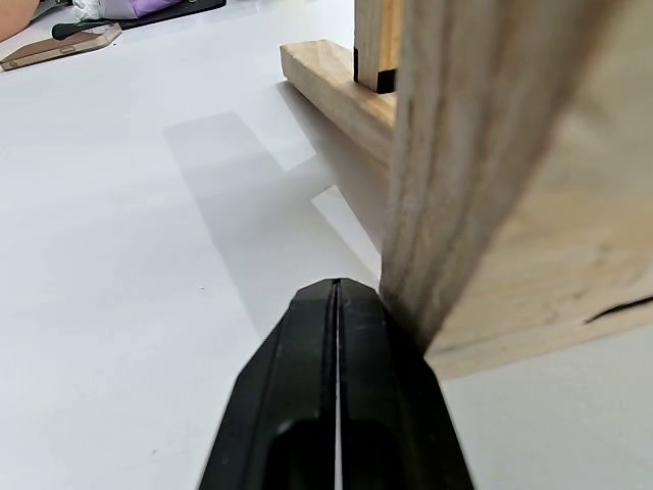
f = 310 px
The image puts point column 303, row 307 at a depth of 74 millimeters.
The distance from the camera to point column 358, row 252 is 122 millimeters.
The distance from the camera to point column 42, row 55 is 364 millimeters.
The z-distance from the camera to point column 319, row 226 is 134 millimeters.
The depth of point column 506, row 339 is 77 millimeters.
